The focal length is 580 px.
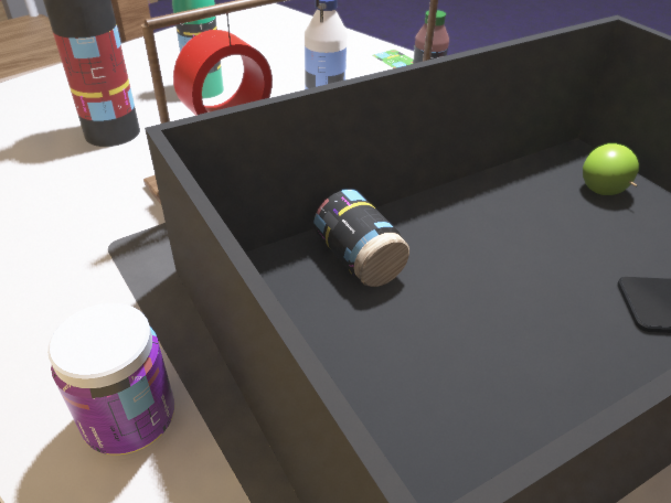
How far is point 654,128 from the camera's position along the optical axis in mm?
722

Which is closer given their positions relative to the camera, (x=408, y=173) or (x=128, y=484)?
(x=128, y=484)

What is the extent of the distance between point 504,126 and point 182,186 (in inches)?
17.92

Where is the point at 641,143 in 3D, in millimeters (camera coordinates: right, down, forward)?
(393, -138, 745)

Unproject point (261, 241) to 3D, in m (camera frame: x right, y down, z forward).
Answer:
(-0.082, -0.012, 0.631)

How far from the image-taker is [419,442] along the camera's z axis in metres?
0.462

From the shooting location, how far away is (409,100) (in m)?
0.621

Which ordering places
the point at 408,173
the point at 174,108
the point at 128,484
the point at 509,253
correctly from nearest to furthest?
1. the point at 128,484
2. the point at 509,253
3. the point at 408,173
4. the point at 174,108

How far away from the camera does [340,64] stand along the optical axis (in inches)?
32.74

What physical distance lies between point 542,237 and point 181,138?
16.14 inches

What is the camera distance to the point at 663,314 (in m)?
0.563

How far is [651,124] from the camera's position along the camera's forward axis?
0.724 m

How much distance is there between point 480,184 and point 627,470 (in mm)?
427

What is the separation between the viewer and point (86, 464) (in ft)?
1.460

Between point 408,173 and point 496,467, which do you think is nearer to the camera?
point 496,467

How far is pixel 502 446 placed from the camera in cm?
46.2

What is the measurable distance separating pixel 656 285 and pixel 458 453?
0.297 metres

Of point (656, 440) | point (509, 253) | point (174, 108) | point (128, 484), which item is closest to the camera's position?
point (656, 440)

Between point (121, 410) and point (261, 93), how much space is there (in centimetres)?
39.0

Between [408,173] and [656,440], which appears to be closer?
[656,440]

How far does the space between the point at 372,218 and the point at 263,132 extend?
13.5 cm

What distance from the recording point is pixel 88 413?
0.407m

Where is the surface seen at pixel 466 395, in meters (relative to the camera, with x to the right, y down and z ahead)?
(0.113, 0.124, 0.497)
